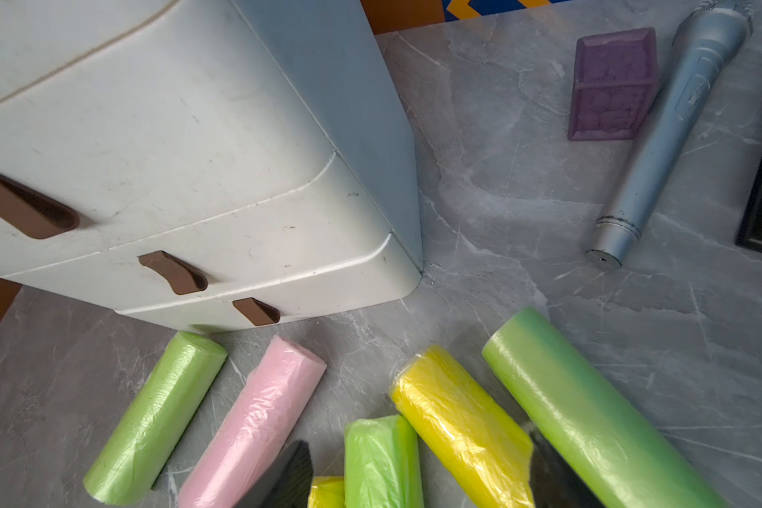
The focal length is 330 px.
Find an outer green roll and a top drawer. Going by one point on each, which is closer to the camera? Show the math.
Outer green roll: at (382, 464), depth ≈ 21.0 cm
Top drawer: at (171, 130), depth ≈ 12.9 cm
Depths: 12.9 < 21.0
Answer: top drawer
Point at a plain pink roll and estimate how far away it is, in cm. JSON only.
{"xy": [241, 453], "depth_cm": 24.4}
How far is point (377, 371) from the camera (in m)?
0.279
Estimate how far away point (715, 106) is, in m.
0.274
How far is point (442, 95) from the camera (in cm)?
37.5
